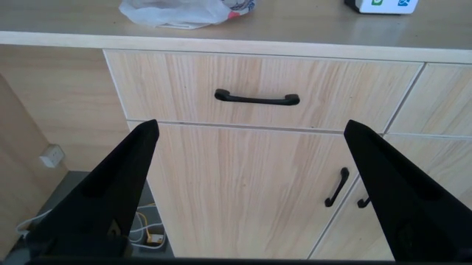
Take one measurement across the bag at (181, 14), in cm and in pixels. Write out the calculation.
Real size ~ 16.8 cm
Edge pixels: (125, 14), (241, 14)
Size in the image = 241 - 125 = 116 px
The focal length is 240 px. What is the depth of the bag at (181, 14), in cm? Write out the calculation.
Depth = focal length * real size / size in the image = 240 * 16.8 / 116 = 34.8 cm
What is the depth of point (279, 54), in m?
0.325
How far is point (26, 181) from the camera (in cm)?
107.9
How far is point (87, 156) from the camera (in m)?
1.210
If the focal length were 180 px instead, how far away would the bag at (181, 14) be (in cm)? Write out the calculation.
Depth = focal length * real size / size in the image = 180 * 16.8 / 116 = 26.1 cm
